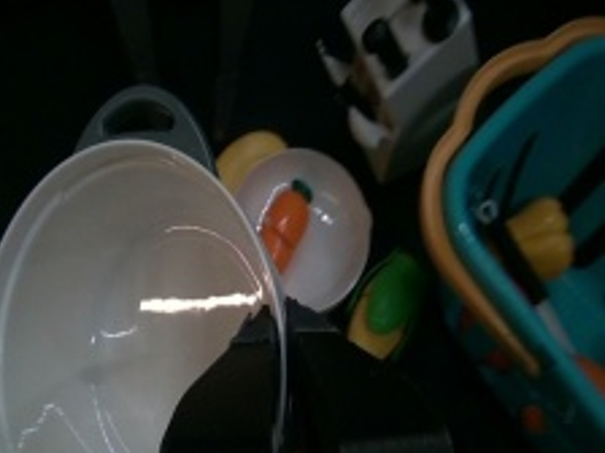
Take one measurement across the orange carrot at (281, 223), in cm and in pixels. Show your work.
True span ~ 3.3 cm
Edges: (266, 216), (303, 234)
Span in pixels = sqrt((303 - 266)**2 + (234 - 216)**2) = 41 px
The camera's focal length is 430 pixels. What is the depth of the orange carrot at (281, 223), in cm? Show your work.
Distance = focal length * true span / span in pixels = 430 * 3.3 / 41 = 34.6 cm
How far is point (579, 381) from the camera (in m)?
0.197
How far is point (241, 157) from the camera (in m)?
0.381
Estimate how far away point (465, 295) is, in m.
0.216
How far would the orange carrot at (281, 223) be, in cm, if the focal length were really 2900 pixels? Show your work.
Distance = focal length * true span / span in pixels = 2900 * 3.3 / 41 = 233.4 cm
